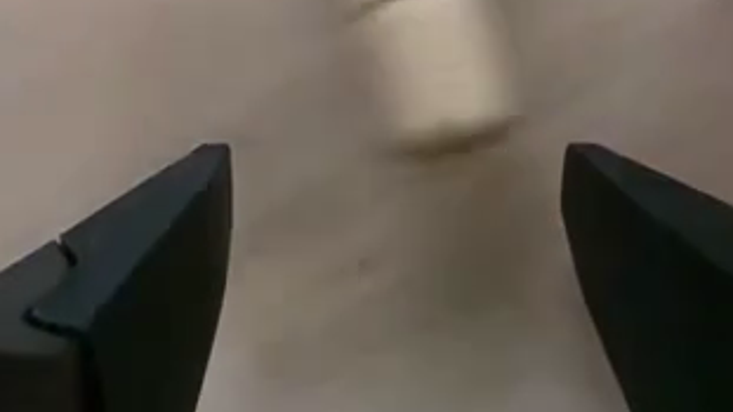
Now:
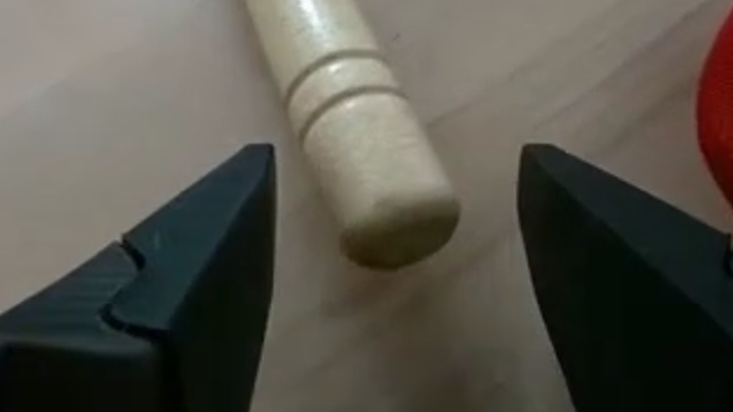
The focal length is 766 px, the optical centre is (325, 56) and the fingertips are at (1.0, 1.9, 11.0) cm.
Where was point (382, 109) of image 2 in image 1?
[447, 13]
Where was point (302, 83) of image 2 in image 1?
out of view
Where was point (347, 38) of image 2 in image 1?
out of view
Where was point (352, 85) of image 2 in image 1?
out of view
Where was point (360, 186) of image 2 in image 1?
[411, 96]
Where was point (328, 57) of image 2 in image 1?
out of view
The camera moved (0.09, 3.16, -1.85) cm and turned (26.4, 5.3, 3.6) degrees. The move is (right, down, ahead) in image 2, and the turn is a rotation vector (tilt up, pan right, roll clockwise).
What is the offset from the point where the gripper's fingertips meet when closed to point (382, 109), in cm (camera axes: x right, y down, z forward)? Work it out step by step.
Same point in image 1: (447, 13)
Lens distortion: small
Without the rotation = (447, 13) rotated by (-26.4, -5.3, -3.6) degrees = (390, 376)
Shift in y = 376 - 109 = 267 px
Pixels from centre = 376 - 56 = 320 px
Depth = (focal length * move down - pixels from centre * move ahead) / shift = (766 * 3.16 - 320 * (-1.85)) / 267 = (2420.56 - (-592)) / 267 = 3012.56 / 267 = 11.3 cm
Right of the camera = (x - centre x) * depth / focal length = (382 - 325) * 11.3 / 766 = 0.8 cm
Down from the camera = (y - centre y) * depth / focal length = (109 - 56) * 11.3 / 766 = 0.8 cm
From the fingertips = (right, down, depth) - fingertips = (0.8, 0.8, 11.3) - (1.0, 1.9, 11.0) = (-0.2, -1.1, 0.3) cm
Is that point where the fingertips would close? maybe
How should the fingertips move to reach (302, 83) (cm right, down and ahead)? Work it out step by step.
Same point in image 1: out of view, so can't triangulate
Depth ≈ 12.6 cm
Right of the camera = (x - centre x) * depth / focal length = (302 - 325) * 12.6 / 766 = -0.4 cm
Down from the camera = (y - centre y) * depth / focal length = (83 - 56) * 12.6 / 766 = 0.4 cm
From the fingertips = (right, down, depth) - fingertips = (-0.4, 0.4, 12.6) - (1.0, 1.9, 11.0) = (-1.4, -1.5, 1.6) cm
Is that point where the fingertips would close? no
